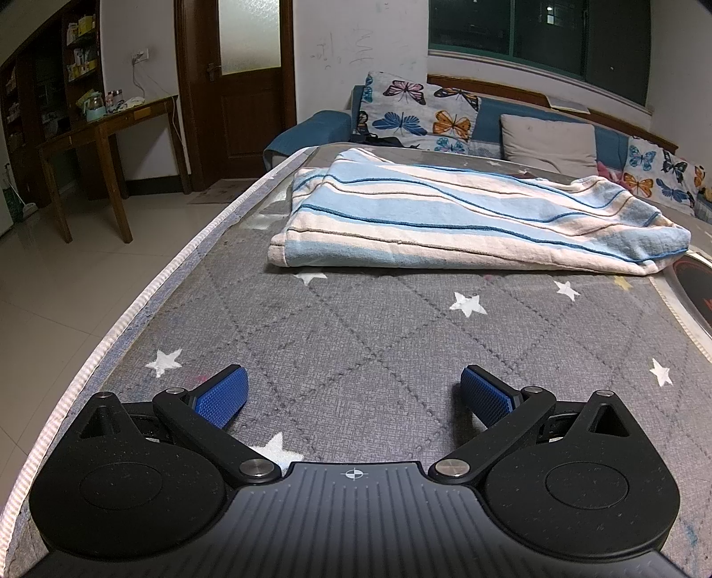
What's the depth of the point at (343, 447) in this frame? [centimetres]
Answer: 12.9 cm
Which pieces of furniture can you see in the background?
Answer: A sofa and a wooden table, plus dark shelves
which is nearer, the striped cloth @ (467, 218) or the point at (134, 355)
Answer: the point at (134, 355)
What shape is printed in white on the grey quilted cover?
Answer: Stars
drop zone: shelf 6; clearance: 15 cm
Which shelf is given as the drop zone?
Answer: Shelf 6
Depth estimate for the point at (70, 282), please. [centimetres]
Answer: 137.2 cm
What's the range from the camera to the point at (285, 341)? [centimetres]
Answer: 17.8 cm
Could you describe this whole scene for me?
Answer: A black gripper with blue pads reaches over a surface with a grey quilted cover, where a folded cloth lies. Behind it is a living room with a blue sofa and cushions under a dark window. On the left are a tiled floor, a wooden table and a brown door.
